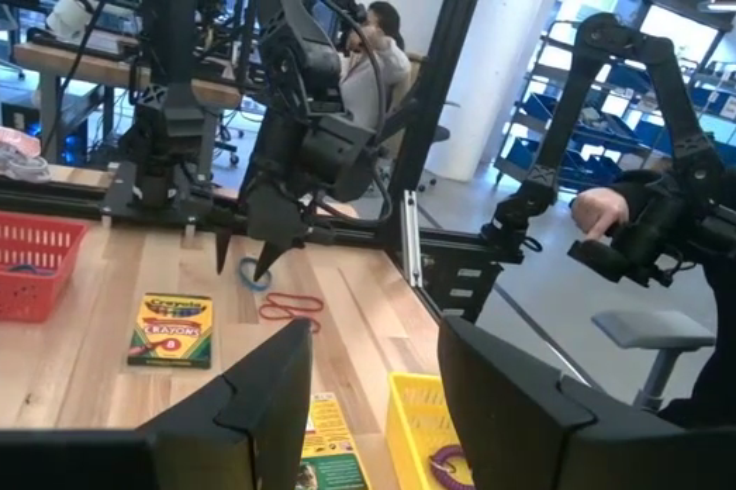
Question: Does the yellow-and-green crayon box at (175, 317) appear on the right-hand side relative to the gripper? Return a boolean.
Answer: false

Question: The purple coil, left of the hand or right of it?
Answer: right

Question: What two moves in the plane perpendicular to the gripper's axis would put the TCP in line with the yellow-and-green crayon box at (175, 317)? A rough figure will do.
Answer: left by 0.17 m; down by 0.16 m

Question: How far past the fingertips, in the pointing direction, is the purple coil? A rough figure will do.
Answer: roughly 0.19 m

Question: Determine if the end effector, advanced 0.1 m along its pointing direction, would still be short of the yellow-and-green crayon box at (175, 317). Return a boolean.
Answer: true

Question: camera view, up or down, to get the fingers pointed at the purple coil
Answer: down

